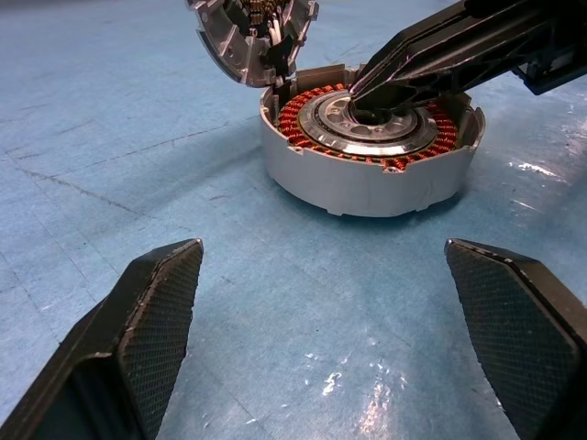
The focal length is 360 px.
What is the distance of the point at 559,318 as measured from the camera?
6.1cm

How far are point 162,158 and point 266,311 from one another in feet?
0.326

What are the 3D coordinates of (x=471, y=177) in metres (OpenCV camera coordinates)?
(0.083, -0.021, 0.169)

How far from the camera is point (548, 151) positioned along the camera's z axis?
187 mm

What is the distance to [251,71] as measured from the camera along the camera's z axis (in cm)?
15.0

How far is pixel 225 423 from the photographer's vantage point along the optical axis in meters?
0.089

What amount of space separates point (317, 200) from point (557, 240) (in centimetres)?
9.5

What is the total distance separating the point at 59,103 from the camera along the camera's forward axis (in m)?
0.211

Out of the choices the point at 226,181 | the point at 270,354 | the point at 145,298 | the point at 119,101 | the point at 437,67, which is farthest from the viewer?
the point at 119,101

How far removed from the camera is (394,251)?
13.3 centimetres

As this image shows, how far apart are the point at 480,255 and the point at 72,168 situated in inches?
6.69

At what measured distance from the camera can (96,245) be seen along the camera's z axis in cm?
13.1

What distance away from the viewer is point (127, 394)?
0.060 metres

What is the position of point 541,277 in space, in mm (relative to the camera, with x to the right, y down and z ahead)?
(49, 11, 71)

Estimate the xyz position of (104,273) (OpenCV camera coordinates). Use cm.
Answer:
(-6.5, 1.8, 12.2)

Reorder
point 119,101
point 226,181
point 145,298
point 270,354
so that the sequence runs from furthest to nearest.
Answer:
point 119,101, point 226,181, point 270,354, point 145,298

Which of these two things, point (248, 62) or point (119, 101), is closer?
point (248, 62)

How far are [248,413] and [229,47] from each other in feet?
0.414

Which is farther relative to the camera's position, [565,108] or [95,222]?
[565,108]

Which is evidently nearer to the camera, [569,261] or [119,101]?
[569,261]

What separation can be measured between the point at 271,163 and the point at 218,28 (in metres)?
0.054

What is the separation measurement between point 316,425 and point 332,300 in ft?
0.125

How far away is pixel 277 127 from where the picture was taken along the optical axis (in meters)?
0.158
